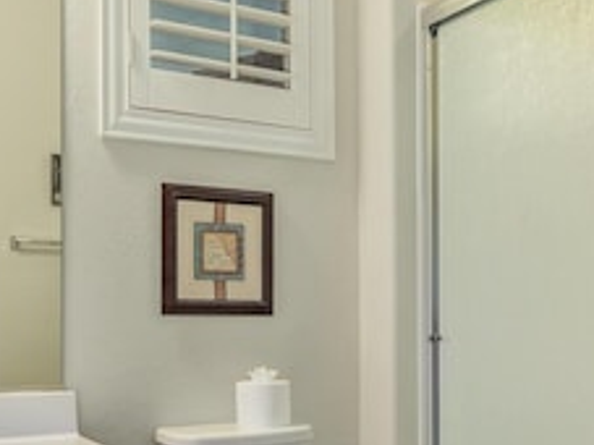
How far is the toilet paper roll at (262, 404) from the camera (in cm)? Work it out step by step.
Edges: (234, 403), (290, 403)
Actual size: about 13.8 cm
Size in the image = 290 - 234 = 56 px
Focal length: about 830 px
Distance from the camera = focal length * actual size / size in the image = 830 * 13.8 / 56 = 204.5 cm
